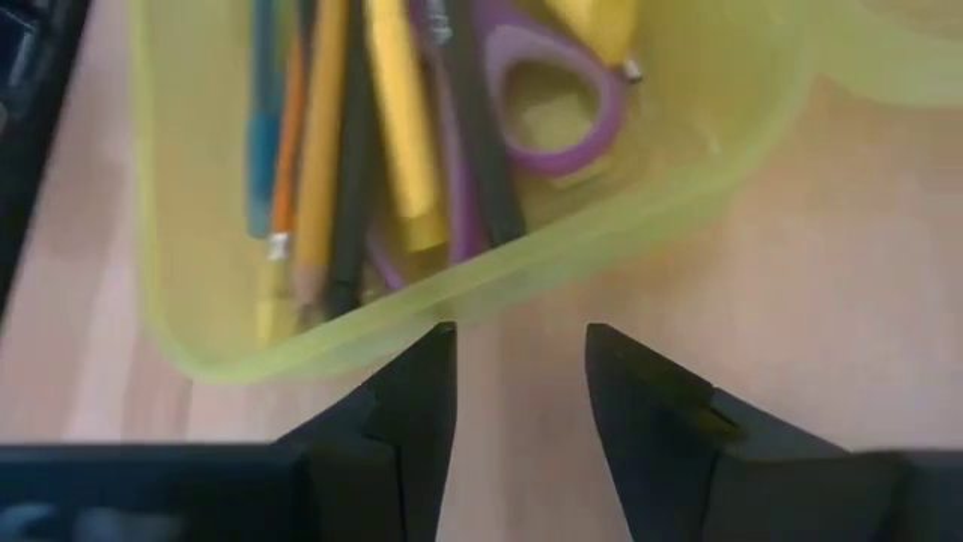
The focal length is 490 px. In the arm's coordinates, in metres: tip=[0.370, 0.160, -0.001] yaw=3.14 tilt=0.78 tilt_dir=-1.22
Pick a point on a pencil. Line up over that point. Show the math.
Pencil: pixel (325, 88)
Where the gripper would land: (532, 357)
Gap right in the image ≈ -0.045 m
Gap up in the image ≈ 0.067 m
Image right, in the arm's axes = (cos(yaw), sin(yaw)) = (cos(3.14), sin(3.14)) = (-1.000, 0.002)
Image up, in the arm's axes = (-sin(yaw), cos(yaw)) = (-0.002, -1.000)
Move = gap right × image right + gap up × image up = -0.045 × (-1.000, 0.002) + 0.067 × (-0.002, -1.000) = (0.045, -0.067) m
Goal = tip + move = (0.370, 0.160) + (0.045, -0.067) = (0.415, 0.093) m
Length of the move = √(0.045² + (-0.067)²) = 0.081 m
Lined up before moving (within 0.02 m)? 0.081 ≥ 0.02, so no
